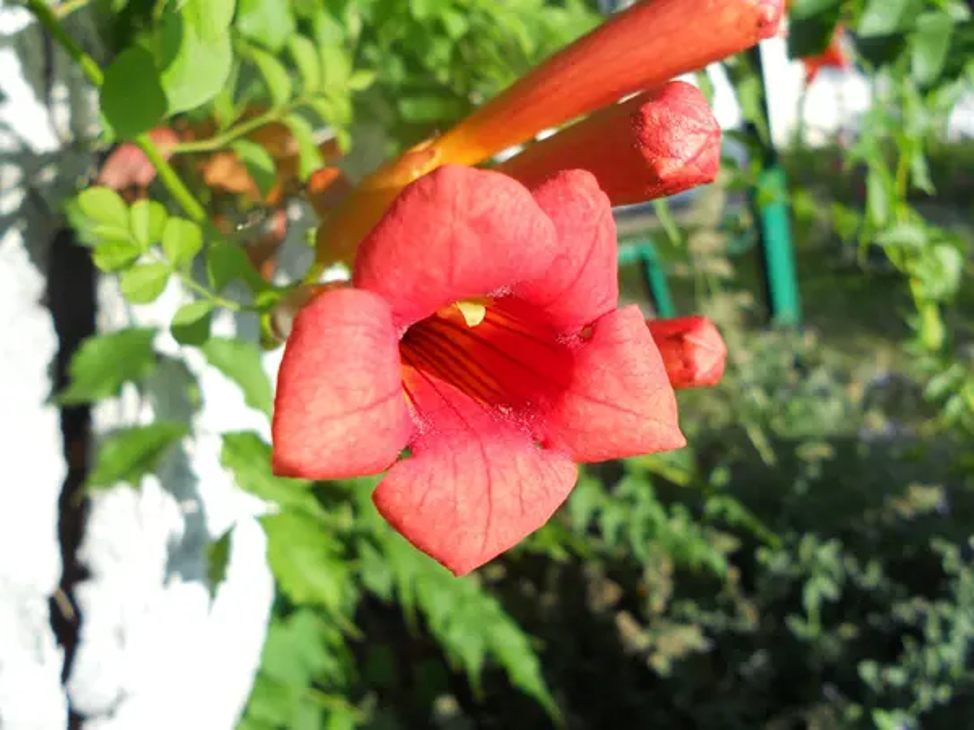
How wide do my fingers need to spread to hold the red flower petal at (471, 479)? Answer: 2.8 centimetres
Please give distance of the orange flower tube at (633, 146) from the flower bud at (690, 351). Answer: 3.7 centimetres
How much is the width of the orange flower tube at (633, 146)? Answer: 1.5 centimetres
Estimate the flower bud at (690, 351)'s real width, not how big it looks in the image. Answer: 1.4 centimetres
